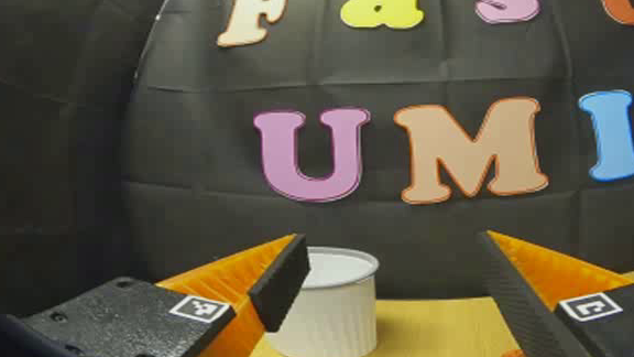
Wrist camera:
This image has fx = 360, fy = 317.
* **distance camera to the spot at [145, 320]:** 7 centimetres.
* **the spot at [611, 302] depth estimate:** 5 centimetres.
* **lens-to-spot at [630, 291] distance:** 5 centimetres.
